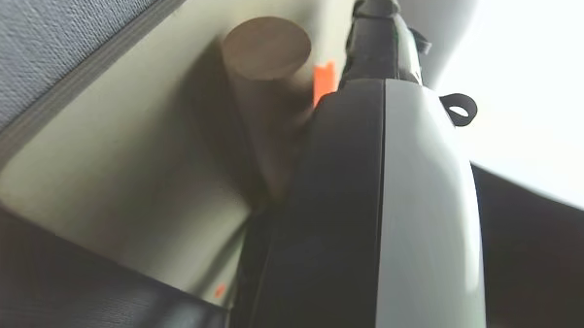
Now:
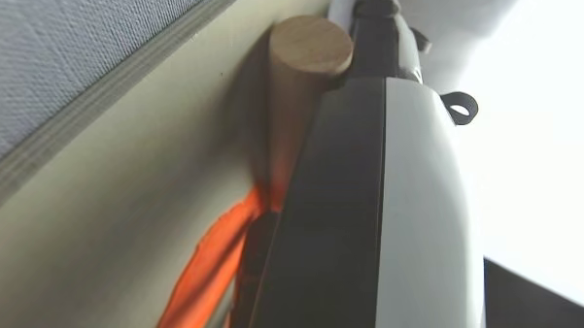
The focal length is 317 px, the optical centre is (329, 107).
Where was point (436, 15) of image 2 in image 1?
out of view
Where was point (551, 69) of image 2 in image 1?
out of view
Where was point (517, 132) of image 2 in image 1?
[537, 42]
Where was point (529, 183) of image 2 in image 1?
[554, 96]
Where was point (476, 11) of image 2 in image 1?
out of view
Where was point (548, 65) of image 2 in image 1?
out of view
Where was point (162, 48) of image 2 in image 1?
out of view
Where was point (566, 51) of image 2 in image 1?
out of view
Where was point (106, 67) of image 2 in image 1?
out of view
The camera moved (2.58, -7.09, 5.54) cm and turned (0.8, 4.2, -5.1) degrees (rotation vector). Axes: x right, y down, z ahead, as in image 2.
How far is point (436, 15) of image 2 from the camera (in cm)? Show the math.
Match in image 1: out of view, so can't triangulate
Depth ≈ 22.9 cm
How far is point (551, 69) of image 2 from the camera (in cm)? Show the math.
Match in image 1: out of view, so can't triangulate
Depth ≈ 23.5 cm
